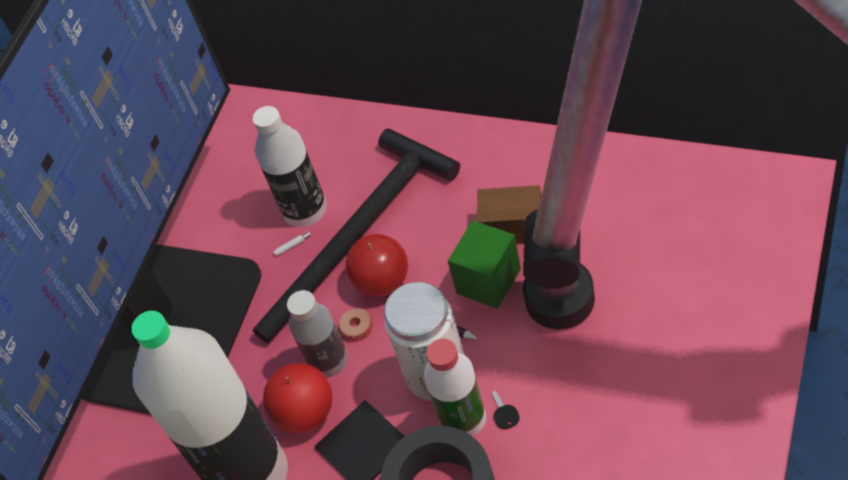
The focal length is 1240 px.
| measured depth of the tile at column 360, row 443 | 1.3 meters. |
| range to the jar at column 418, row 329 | 1.2 meters. |
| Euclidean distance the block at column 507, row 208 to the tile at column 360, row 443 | 0.3 meters. |
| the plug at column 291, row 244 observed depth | 1.5 meters. |
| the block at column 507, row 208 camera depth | 1.4 meters. |
